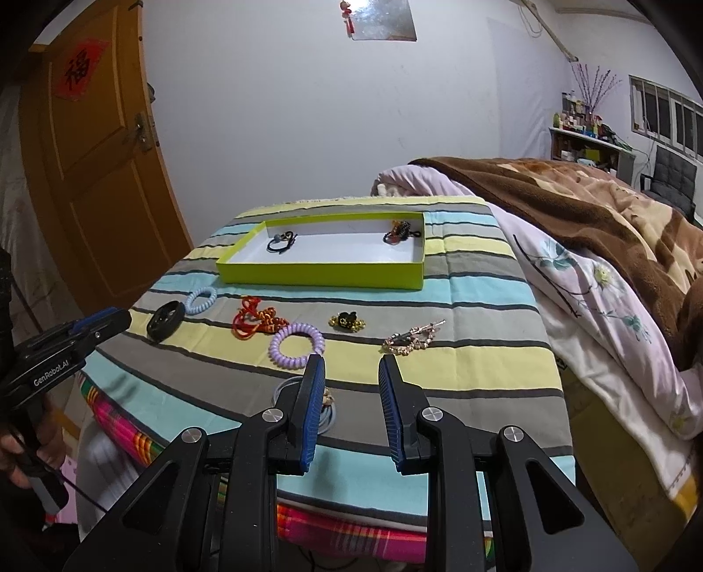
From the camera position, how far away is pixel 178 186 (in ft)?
3.908

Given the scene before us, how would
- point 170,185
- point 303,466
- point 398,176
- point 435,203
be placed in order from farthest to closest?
point 170,185 → point 398,176 → point 435,203 → point 303,466

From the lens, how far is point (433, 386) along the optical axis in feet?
0.633

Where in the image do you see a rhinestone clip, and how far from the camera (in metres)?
(411, 341), 0.234 metres

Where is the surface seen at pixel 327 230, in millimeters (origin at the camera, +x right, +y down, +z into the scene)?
(-36, -106, 437)

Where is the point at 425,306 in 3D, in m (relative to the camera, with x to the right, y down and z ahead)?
(0.077, 0.011, 0.268)

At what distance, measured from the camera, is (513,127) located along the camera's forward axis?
1.426m

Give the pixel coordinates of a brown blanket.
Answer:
[592,211]

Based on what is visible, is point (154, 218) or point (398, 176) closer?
point (398, 176)

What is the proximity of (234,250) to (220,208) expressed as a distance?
3.809 ft

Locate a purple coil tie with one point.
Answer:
(296, 346)

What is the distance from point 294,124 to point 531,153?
1.801 m

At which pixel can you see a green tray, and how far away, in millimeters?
[320, 279], 314 millimeters

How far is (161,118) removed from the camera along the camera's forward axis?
3.083 feet

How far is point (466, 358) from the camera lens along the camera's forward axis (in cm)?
20.7

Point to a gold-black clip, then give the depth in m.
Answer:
[346,320], 0.253 m

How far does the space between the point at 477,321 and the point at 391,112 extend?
1454mm

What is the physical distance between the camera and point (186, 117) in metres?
0.988

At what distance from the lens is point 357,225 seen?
0.421 m

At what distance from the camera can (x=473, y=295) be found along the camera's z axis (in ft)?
0.871

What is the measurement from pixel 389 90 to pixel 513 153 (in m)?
1.074

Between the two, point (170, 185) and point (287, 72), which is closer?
point (170, 185)
